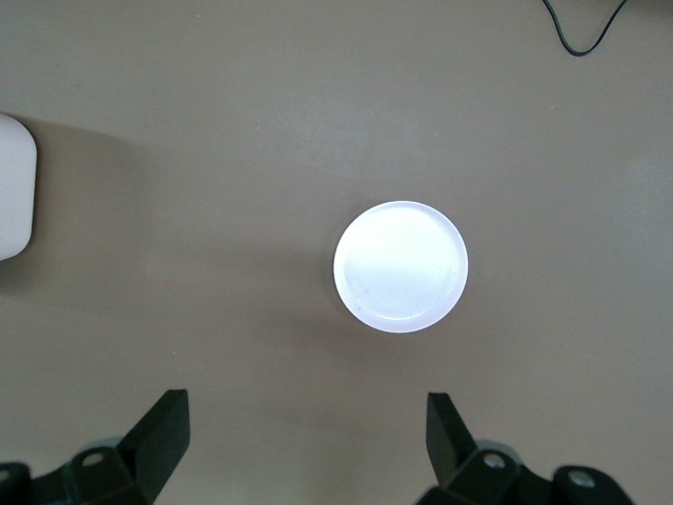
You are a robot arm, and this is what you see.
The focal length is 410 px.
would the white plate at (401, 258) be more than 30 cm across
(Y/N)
N
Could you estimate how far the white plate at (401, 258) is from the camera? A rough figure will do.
roughly 22 in
